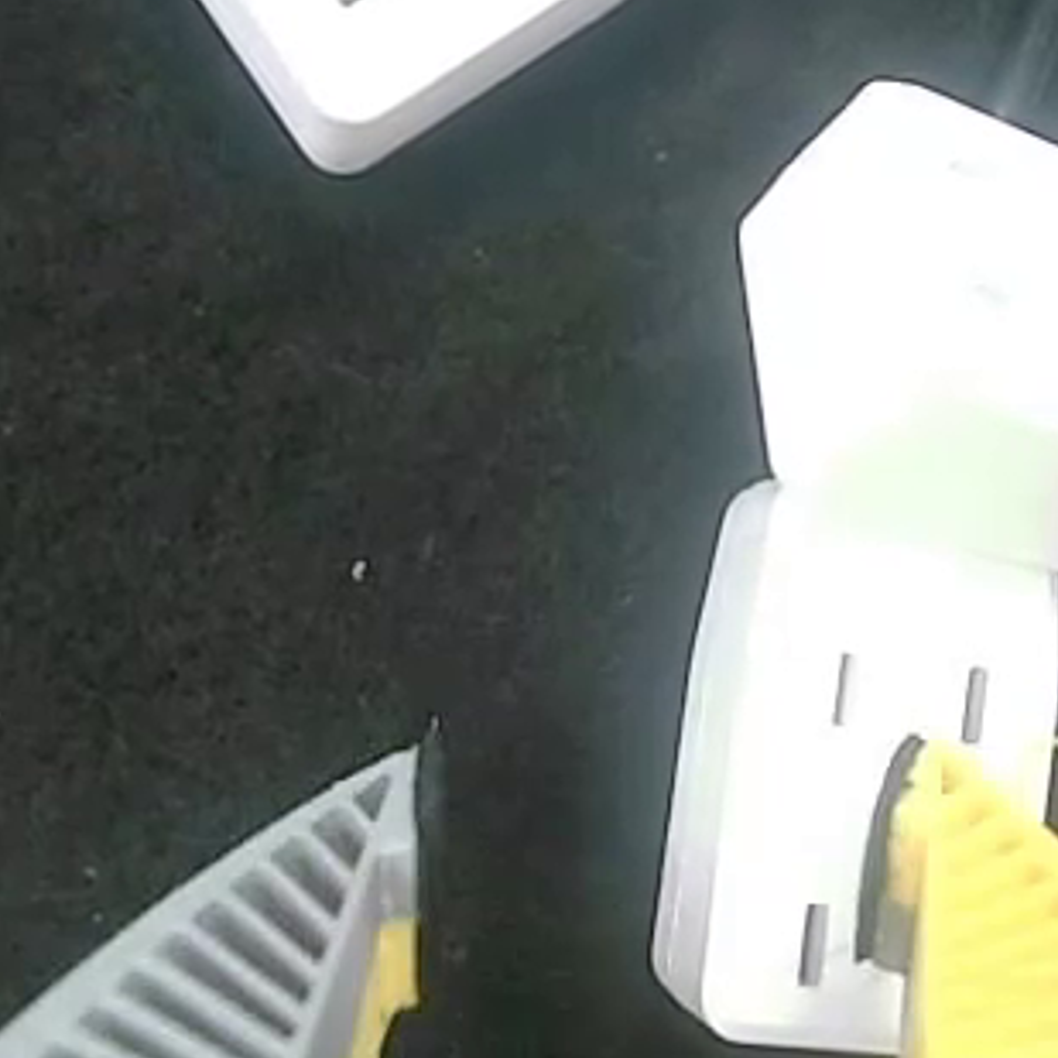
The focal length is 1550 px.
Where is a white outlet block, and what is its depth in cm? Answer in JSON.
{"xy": [844, 638], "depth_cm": 13.3}
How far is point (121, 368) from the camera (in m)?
0.143
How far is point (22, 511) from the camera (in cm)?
14.1
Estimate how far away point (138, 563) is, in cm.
14.3
